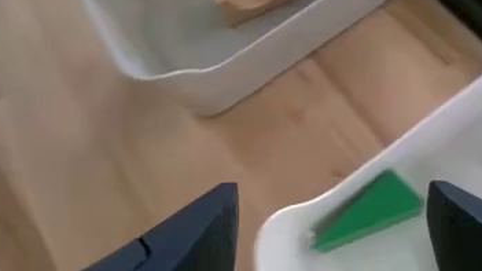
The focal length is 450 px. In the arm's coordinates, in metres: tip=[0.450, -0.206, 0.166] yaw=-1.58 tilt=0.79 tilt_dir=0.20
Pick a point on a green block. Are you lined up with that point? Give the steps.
Green block: pixel (367, 212)
Going straight down, the gripper lands at: (372, 267)
Gap right in the picture ≈ 0.001 m
Gap up in the picture ≈ 0.025 m
Picture right, in the arm's axes = (cos(yaw), sin(yaw)) = (cos(-1.58), sin(-1.58)) = (-0.009, -1.000)
Picture up, in the arm's axes = (-sin(yaw), cos(yaw)) = (1.000, -0.009)
Move = gap right · picture right + gap up · picture up = 0.001 · (-0.009, -1.000) + 0.025 · (1.000, -0.009) = (0.025, -0.001) m
New position = tip + move = (0.450, -0.206) + (0.025, -0.001) = (0.475, -0.207) m
Distance to move = √(0.025² + (-0.001)²) = 0.025 m
Lined up (within 0.02 m)? 0.025 ≥ 0.02, so no
